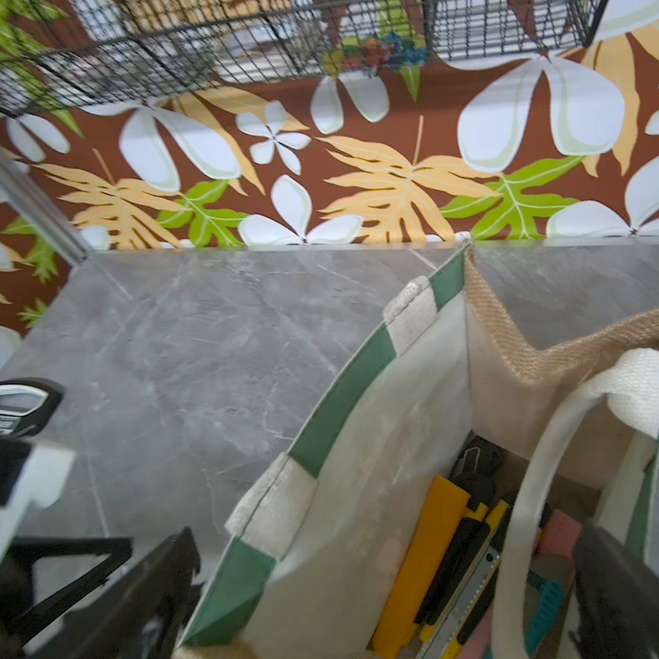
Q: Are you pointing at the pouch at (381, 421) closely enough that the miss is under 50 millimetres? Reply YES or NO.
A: NO
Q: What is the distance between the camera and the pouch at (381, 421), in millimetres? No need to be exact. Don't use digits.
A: two hundred fifty-eight millimetres
